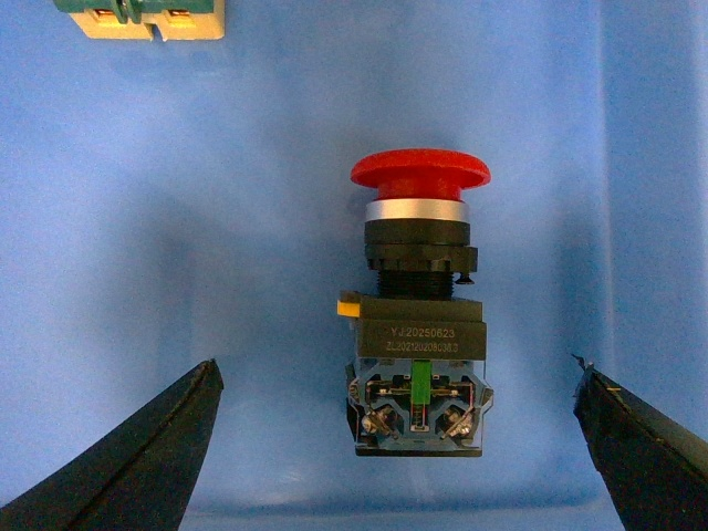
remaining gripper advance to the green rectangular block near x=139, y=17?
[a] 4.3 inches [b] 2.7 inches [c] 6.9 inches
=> b
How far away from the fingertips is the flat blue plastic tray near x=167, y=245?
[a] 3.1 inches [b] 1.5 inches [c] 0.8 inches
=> a
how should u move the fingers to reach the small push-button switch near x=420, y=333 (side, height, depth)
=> 0.3 inches right, 0.2 inches up, 0.1 inches forward
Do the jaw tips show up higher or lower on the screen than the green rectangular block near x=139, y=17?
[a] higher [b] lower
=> b
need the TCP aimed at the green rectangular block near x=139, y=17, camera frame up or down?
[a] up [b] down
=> a
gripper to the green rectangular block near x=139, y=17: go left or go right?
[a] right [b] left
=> b
